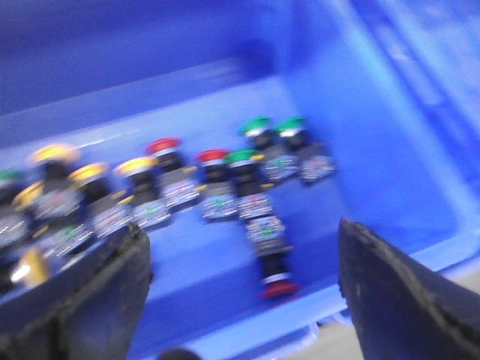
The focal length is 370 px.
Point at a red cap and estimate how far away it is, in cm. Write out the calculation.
Position in the image: (166, 142)
Opposite edges: (145, 149), (179, 139)
Span in pixels = sqrt((179 - 145)^2 + (149 - 139)^2) = 35 px
Real span ≈ 3.8 cm
Depth = focal length * real span / span in pixels = 370 * 3.8 / 35 = 40.2 cm
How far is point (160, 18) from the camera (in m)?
0.382
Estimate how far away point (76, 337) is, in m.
0.074
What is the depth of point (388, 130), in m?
0.305
